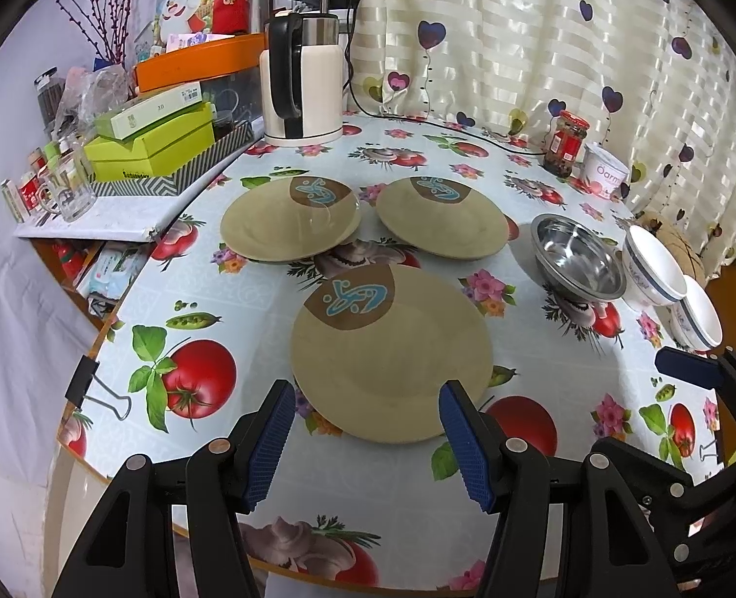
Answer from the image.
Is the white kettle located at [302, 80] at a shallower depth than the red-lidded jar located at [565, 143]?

Yep

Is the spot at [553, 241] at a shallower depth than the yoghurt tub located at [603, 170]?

Yep

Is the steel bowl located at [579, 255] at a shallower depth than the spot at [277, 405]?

Nope

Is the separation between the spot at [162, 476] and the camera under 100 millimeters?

Yep

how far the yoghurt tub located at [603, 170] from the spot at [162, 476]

71 centimeters

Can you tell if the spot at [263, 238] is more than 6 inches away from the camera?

Yep

